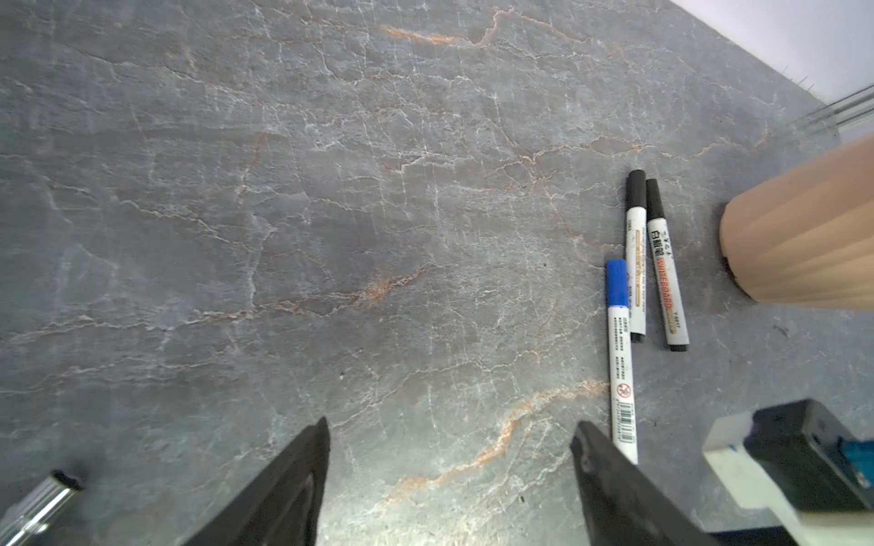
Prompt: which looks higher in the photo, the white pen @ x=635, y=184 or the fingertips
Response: the white pen @ x=635, y=184

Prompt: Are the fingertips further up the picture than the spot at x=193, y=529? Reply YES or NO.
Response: YES

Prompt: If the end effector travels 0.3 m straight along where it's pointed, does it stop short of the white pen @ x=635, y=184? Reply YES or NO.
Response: NO

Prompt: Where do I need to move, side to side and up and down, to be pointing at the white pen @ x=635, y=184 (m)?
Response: 0.167 m to the right / 0.030 m up

